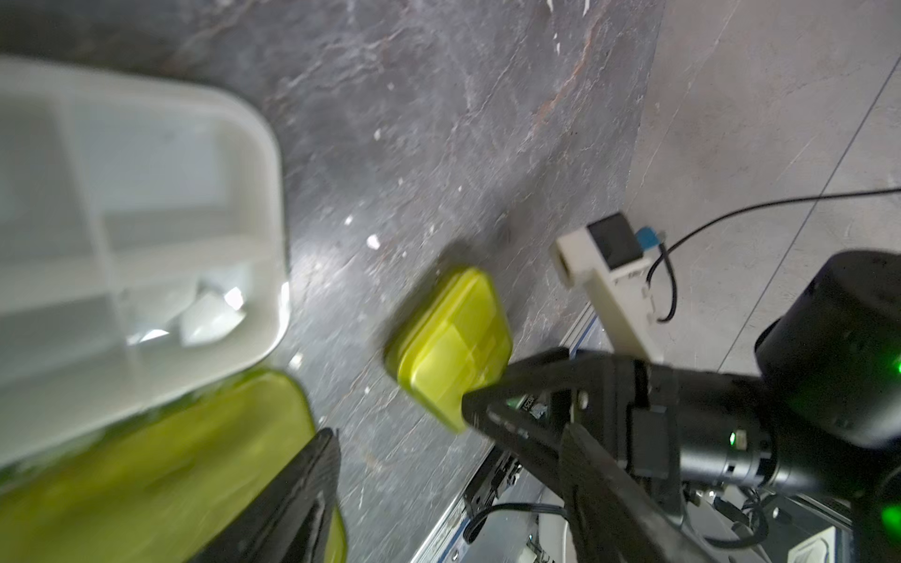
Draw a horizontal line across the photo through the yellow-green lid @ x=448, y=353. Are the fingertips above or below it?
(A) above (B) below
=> B
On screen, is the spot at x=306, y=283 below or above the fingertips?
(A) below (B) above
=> B
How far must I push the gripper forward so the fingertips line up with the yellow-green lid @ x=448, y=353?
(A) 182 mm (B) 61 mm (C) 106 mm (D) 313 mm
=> B
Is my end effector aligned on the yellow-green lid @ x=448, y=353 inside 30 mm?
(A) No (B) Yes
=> B
